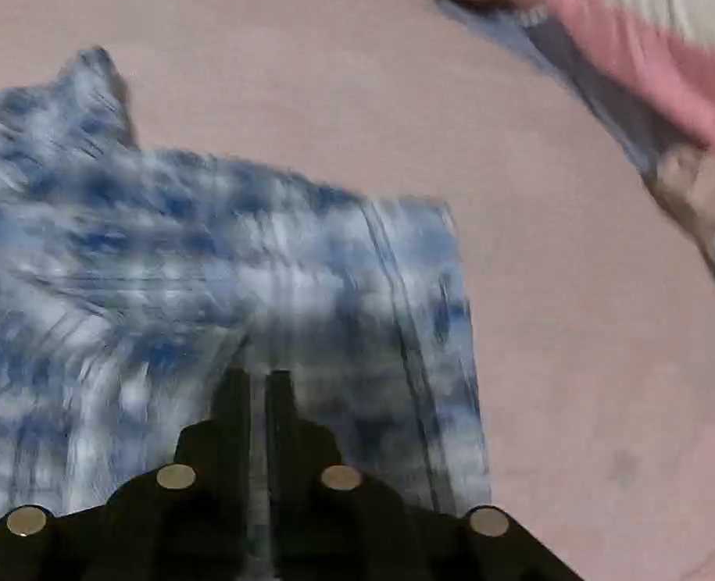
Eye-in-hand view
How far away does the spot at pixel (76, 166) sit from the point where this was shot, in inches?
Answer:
9.1 inches
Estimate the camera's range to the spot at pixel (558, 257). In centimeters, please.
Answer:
29.5 centimeters
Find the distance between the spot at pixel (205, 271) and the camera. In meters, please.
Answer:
0.208 meters
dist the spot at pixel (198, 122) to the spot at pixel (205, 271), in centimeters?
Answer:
13.9 centimeters
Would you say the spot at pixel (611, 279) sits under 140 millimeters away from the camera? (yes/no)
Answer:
No
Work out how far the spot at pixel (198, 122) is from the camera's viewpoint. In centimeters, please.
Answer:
29.4 centimeters
